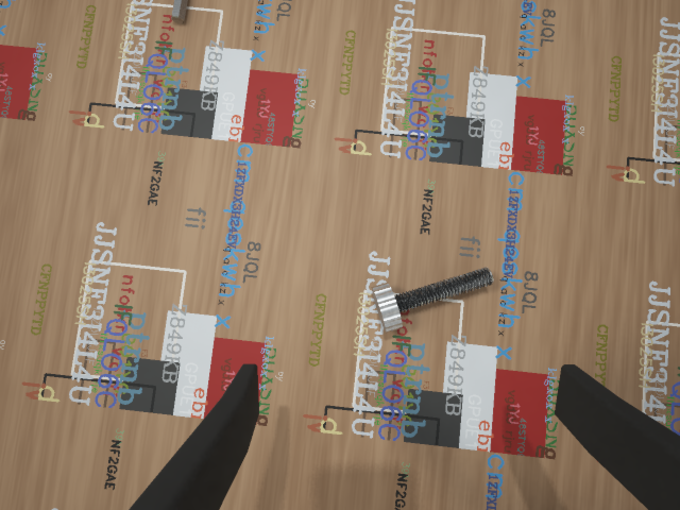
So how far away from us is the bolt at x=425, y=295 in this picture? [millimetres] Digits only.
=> 203
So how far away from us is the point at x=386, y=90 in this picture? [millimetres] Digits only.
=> 229
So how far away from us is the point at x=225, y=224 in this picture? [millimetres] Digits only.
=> 223
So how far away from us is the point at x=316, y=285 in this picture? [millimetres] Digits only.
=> 220
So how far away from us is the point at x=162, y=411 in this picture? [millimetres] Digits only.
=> 214
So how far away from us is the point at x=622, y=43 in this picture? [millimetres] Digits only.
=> 230
